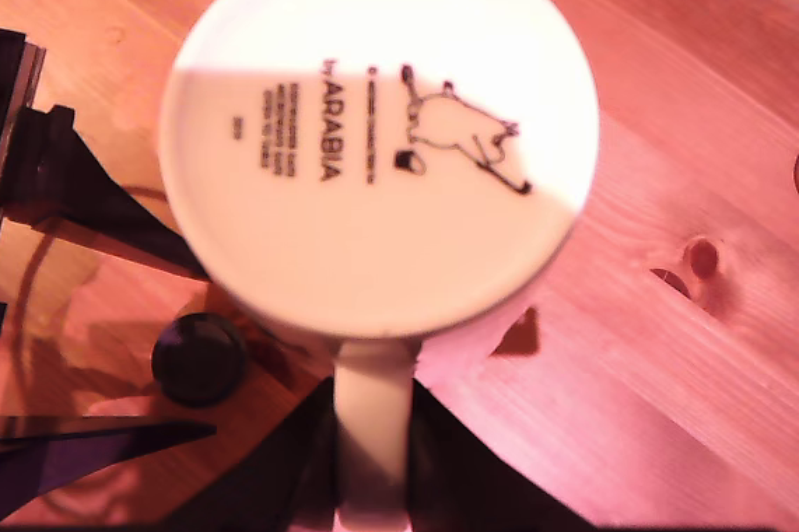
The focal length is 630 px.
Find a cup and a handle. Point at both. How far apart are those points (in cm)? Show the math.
Cup: at (377, 139), depth ≈ 9.4 cm
Handle: at (374, 370), depth ≈ 10.7 cm
Gap across the image ≈ 3.6 cm
Depth gap = 10.7 - 9.4 = 1.3 cm
Total distance = sqrt(gap across the image^2 + depth gap^2) = sqrt(3.6^2 + 1.3^2) = 3.8 cm
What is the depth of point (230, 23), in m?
0.10
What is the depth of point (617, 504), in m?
0.27
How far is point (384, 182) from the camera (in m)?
0.09
